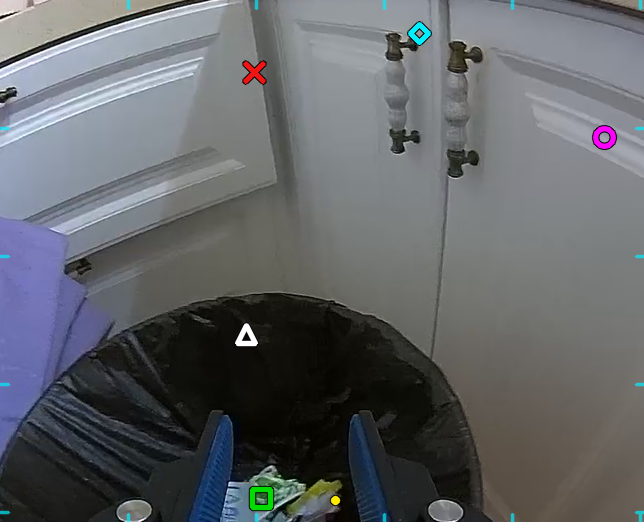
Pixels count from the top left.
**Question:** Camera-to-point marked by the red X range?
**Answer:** Maybe 622 millimeters.

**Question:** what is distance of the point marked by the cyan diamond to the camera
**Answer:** Roughly 366 millimeters from the viewpoint.

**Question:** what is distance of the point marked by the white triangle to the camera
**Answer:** Roughly 309 millimeters from the viewpoint.

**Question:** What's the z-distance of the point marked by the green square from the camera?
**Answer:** Looks like 270 millimeters.

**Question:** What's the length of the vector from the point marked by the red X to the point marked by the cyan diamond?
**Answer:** About 322 millimeters, straight-line.

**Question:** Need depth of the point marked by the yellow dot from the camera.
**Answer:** The camera is 273 millimeters from the point marked by the yellow dot.

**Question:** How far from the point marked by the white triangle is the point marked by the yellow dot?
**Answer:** Straight line: 129 millimeters.

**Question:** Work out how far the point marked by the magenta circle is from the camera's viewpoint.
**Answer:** Roughly 253 millimeters.

